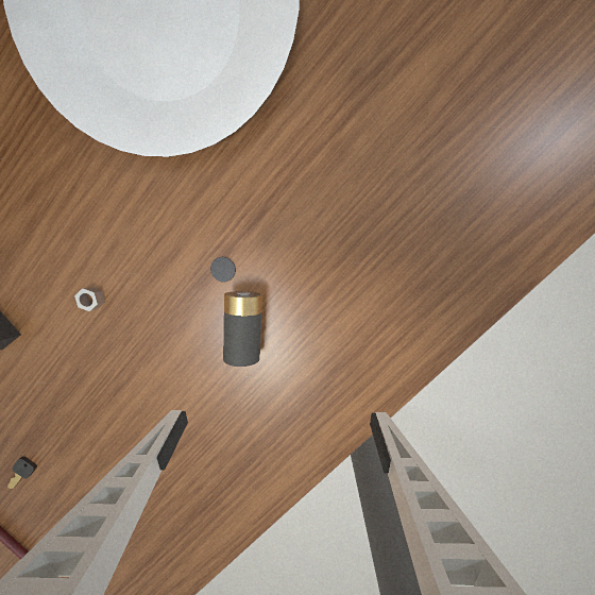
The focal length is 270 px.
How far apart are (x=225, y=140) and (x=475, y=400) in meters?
1.305

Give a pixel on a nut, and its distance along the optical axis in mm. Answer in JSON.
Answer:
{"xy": [85, 301], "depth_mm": 254}

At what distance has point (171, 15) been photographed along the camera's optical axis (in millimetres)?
211

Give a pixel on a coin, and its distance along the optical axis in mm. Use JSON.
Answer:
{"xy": [223, 269], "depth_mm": 246}

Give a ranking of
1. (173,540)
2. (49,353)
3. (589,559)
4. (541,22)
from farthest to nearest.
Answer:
(589,559) > (173,540) > (49,353) > (541,22)

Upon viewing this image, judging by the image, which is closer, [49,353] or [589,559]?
[49,353]

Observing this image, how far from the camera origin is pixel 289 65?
0.217 meters

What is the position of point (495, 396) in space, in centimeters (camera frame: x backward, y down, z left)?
(-109.3, 40.9, -81.5)

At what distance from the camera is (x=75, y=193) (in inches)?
9.48

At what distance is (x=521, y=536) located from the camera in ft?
3.941

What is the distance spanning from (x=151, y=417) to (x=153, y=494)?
94mm

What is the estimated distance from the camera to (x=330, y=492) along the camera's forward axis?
1198mm

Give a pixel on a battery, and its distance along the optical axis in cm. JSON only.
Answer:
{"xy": [242, 328], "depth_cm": 22.3}

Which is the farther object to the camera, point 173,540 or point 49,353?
point 173,540

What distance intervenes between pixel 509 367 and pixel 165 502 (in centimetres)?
126.6

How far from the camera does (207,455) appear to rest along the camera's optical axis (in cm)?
28.2

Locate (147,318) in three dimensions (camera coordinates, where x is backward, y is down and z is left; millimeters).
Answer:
(-258, 20, 146)

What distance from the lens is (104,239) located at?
247mm

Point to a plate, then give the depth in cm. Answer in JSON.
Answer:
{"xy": [154, 65], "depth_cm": 21.7}

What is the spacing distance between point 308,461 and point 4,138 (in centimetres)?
41.6

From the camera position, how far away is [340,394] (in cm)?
26.5

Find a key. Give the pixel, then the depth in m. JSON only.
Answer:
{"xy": [21, 471], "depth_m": 0.289}
